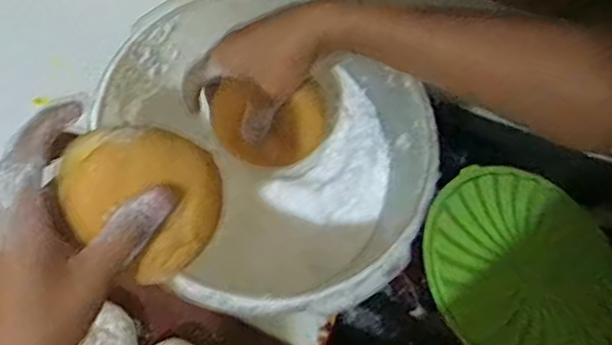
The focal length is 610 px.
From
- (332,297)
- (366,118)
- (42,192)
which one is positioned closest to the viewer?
(42,192)

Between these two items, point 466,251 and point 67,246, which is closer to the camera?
point 67,246

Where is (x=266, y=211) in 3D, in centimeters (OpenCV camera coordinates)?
(-3.7, 3.5, 54.3)

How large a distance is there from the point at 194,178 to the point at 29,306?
0.339 ft

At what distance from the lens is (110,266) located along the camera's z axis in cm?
27.9

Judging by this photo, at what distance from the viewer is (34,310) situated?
0.265 m

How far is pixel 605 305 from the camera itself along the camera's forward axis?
0.783 m

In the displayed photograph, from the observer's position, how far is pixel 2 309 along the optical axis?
0.263 meters

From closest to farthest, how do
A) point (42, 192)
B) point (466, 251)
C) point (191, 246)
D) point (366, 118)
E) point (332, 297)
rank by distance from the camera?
point (42, 192)
point (191, 246)
point (332, 297)
point (366, 118)
point (466, 251)

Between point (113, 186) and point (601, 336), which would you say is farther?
point (601, 336)

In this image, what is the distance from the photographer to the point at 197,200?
32.0cm

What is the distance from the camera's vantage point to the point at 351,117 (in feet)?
1.742

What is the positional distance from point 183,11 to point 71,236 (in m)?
0.252

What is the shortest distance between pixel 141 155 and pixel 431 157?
23.2 centimetres

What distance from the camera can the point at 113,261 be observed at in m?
0.280

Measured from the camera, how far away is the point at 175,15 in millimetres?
469

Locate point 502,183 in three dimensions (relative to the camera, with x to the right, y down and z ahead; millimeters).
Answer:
(227, 11, 781)

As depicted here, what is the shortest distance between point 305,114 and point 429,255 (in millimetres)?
311

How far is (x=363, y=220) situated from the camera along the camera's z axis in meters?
0.535

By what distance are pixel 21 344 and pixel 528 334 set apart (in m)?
0.594

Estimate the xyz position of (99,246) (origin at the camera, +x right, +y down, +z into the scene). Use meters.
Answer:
(-0.098, 0.035, 0.277)

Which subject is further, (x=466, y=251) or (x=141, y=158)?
(x=466, y=251)

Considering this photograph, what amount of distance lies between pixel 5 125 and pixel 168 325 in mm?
461
